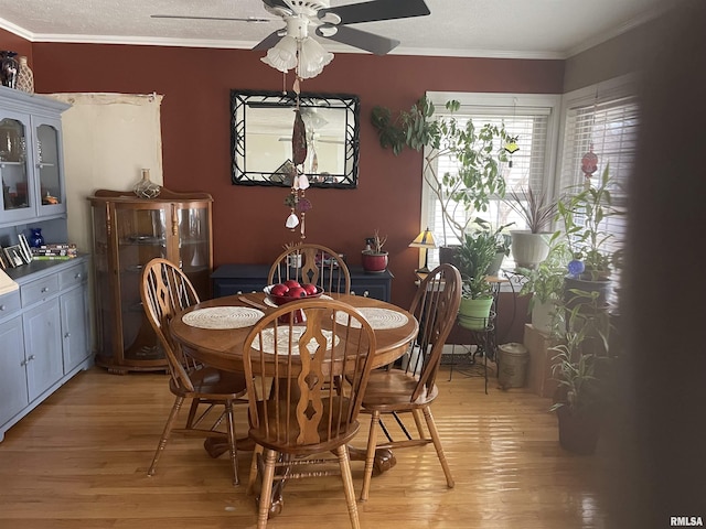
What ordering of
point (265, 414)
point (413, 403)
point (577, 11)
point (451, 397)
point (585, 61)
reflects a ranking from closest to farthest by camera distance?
point (585, 61) → point (577, 11) → point (265, 414) → point (413, 403) → point (451, 397)

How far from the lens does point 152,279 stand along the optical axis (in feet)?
7.96

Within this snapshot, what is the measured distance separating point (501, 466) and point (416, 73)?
2.50 m

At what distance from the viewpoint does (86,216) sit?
3.59 m

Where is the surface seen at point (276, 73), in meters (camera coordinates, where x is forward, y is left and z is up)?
(3.52, 0.51, 1.27)

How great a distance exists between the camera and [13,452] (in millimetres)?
2488

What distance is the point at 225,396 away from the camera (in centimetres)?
224

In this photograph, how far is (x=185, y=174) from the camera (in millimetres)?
3600

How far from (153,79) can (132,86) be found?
14 cm

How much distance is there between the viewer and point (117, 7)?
277 cm

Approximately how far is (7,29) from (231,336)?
8.35ft

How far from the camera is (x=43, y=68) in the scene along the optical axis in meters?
3.45

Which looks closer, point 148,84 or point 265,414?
point 265,414

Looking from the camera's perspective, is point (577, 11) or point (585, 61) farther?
point (577, 11)

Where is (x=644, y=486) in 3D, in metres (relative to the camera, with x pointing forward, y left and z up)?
(0.28, -0.16, -0.12)

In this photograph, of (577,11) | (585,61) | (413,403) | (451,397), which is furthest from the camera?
(451,397)

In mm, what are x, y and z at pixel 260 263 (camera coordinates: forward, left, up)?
(3713, 644, 4)

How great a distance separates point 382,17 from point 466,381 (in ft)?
7.73

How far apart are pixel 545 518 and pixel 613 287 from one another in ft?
0.75

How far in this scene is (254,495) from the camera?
219 cm

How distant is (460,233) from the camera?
3748 mm

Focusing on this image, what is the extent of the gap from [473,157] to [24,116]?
8.82ft

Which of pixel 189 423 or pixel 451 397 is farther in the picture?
pixel 451 397
